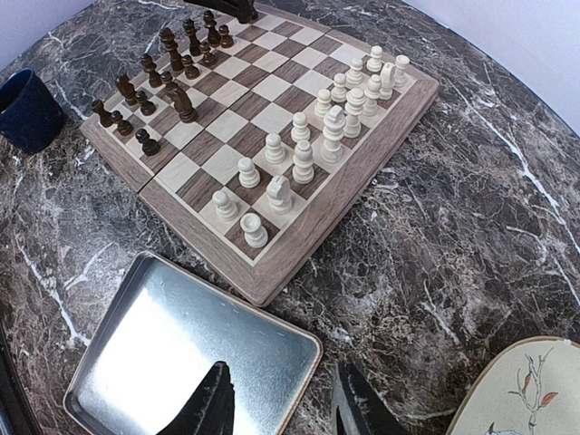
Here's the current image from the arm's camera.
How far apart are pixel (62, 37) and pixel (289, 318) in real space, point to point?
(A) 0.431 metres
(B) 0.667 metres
(B) 0.667 metres
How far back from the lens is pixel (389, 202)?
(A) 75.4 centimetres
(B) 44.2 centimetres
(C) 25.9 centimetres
(C) 25.9 centimetres
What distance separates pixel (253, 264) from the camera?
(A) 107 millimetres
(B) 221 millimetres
(B) 221 millimetres
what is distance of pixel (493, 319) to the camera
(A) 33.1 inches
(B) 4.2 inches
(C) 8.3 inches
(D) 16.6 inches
(C) 8.3 inches
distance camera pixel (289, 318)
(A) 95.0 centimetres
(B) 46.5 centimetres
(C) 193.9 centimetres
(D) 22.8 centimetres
(D) 22.8 centimetres
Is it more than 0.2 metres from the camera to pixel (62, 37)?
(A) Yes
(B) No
(A) Yes
